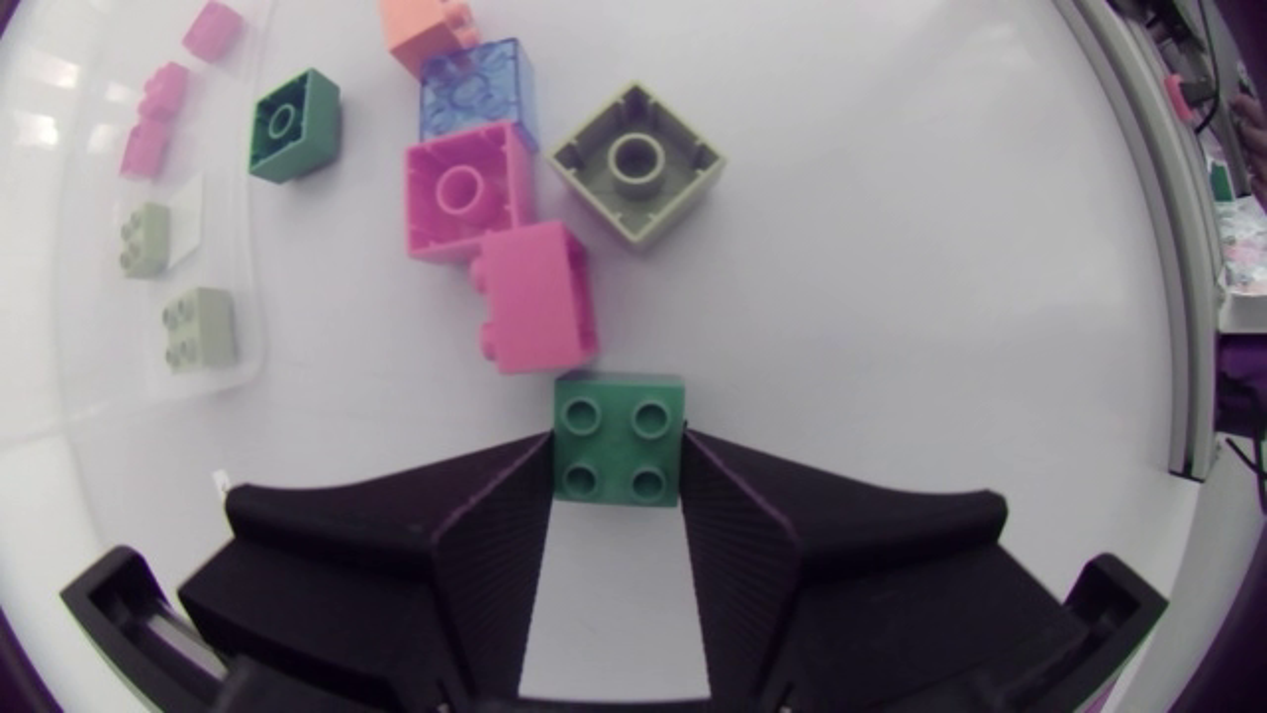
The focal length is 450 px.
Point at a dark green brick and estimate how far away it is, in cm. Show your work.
Position in the image: (618, 408)
Edge pixels: (619, 375), (619, 504)
Size in the image = 504 - 375 = 129 px
Physical size ~ 3.1 cm
Depth = focal length * physical size / size in the image = 450 * 3.1 / 129 = 10.8 cm
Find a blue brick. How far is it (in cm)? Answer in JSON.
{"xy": [478, 80], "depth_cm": 11.0}
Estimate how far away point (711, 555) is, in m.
0.075
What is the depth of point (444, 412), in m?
0.128
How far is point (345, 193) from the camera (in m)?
0.132
